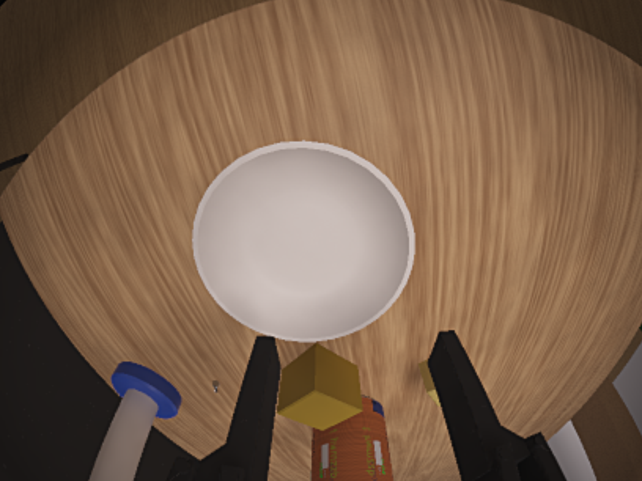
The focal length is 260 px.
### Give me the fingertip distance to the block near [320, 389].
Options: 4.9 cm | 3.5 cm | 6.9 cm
6.9 cm

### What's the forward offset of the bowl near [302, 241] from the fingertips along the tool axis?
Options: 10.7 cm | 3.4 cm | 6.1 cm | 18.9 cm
6.1 cm

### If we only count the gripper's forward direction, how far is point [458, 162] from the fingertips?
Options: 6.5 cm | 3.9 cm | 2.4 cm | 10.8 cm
6.5 cm

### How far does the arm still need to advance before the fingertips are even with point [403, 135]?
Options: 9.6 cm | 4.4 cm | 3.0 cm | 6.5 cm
6.5 cm

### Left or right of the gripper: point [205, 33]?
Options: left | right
left

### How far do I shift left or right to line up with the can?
Right by 0.9 cm.

